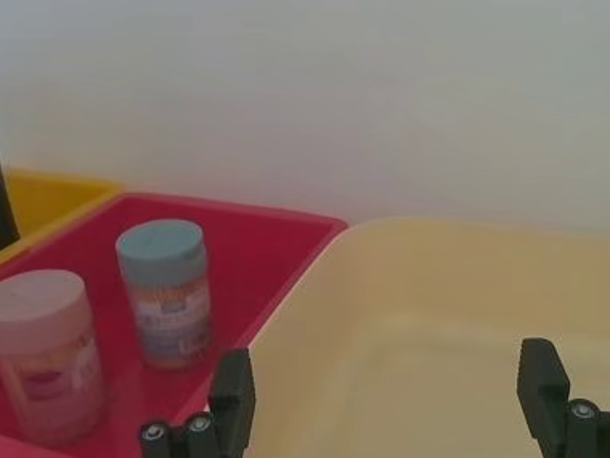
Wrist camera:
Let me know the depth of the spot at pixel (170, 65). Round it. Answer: 46 centimetres.
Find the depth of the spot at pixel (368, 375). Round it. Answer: 36 centimetres.
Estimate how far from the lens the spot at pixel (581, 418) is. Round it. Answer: 14 centimetres.
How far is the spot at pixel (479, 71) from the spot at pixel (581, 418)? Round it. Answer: 28 centimetres.
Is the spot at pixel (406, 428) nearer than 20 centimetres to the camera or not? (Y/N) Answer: N.
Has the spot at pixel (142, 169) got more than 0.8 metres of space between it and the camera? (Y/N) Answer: N.
